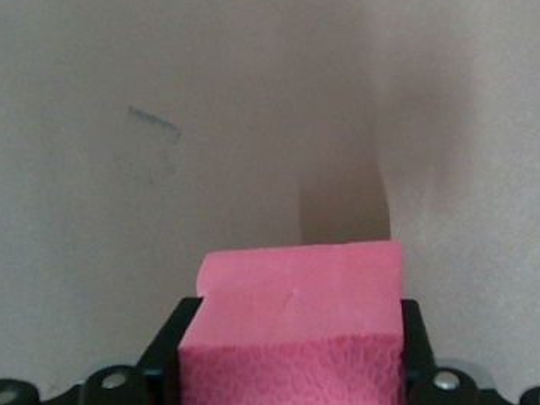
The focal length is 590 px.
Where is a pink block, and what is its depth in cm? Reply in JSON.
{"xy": [291, 348], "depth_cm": 12.8}
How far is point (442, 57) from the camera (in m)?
0.18
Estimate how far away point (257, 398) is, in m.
0.13
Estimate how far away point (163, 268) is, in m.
0.21
